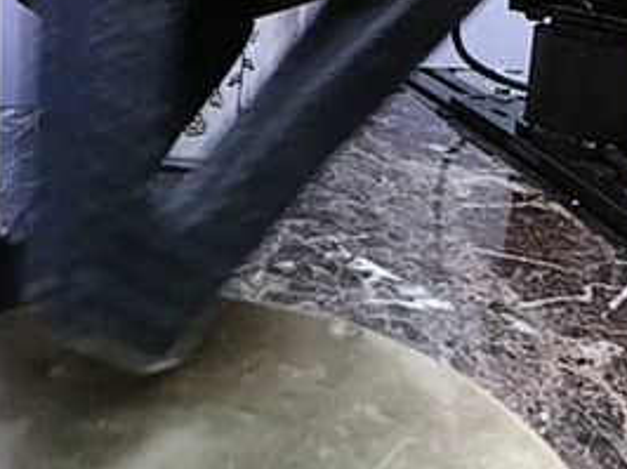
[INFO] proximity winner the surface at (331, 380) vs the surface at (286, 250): The surface at (331, 380)
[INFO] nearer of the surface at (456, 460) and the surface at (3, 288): The surface at (456, 460)
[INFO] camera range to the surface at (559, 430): 0.201 m
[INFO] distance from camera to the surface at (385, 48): 0.095 m
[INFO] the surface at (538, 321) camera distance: 0.254 m
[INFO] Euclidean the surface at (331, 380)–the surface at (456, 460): 0.017 m
